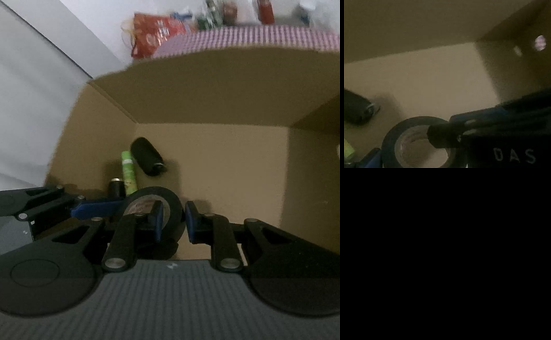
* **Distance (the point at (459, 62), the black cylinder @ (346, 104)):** 14.5 centimetres.
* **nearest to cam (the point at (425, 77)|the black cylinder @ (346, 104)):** The black cylinder @ (346, 104).
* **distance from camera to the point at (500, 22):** 26.6 centimetres.
